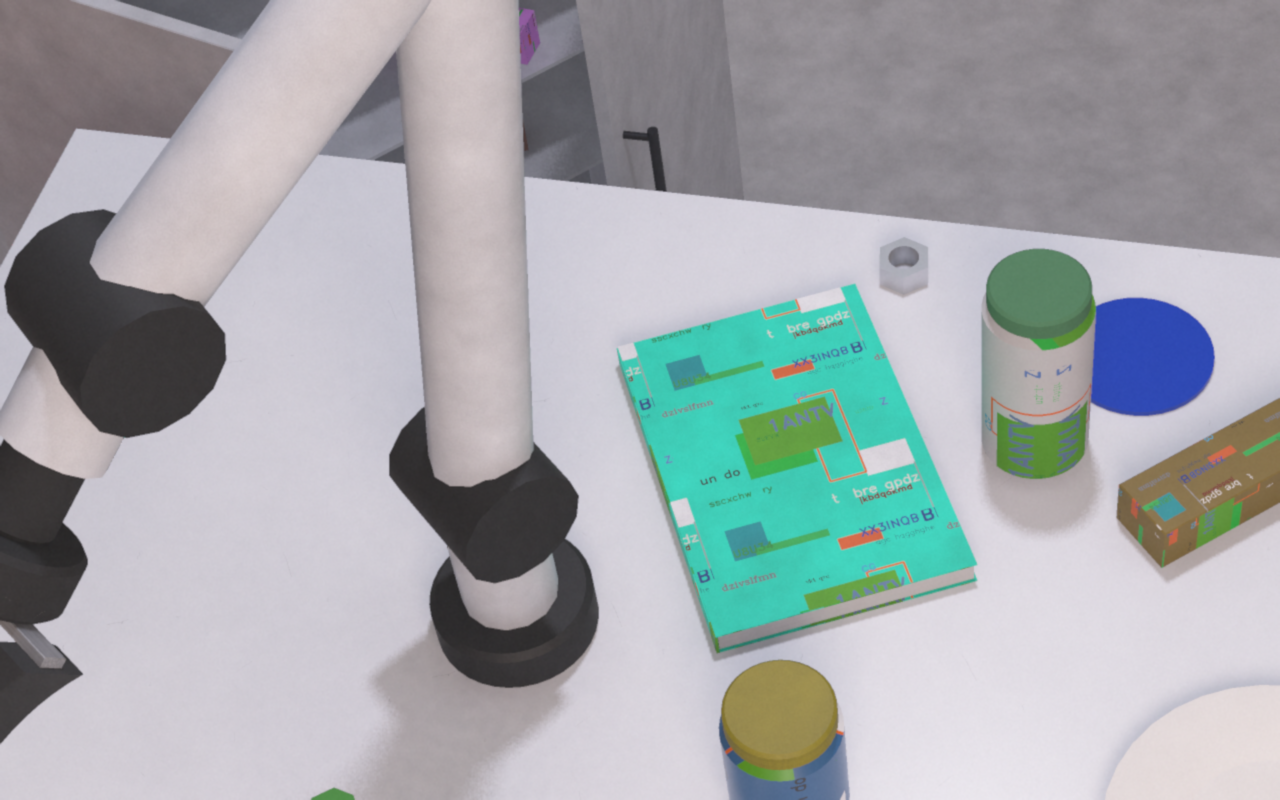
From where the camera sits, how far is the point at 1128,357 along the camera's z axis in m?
1.549

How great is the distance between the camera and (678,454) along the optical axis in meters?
1.521

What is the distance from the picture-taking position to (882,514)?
1.474 metres

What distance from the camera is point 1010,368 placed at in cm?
142.0

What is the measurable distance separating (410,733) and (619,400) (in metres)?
0.274

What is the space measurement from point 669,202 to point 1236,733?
55.8 centimetres

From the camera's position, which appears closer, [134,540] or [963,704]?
[963,704]

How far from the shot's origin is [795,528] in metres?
1.475

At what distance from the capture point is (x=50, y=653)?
115.1cm

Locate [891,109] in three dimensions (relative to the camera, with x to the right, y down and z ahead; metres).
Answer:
(0.312, -0.360, 2.993)

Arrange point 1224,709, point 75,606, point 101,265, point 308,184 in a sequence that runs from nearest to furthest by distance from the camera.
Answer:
point 101,265 → point 1224,709 → point 75,606 → point 308,184

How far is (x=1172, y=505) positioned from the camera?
143.4cm

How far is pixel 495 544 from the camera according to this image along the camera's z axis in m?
1.337

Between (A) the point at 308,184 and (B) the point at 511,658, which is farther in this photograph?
(A) the point at 308,184

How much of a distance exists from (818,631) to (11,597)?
0.506 metres

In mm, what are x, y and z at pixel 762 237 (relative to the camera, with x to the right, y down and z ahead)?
(84, -111, 1655)

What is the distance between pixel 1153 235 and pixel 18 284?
6.229 feet
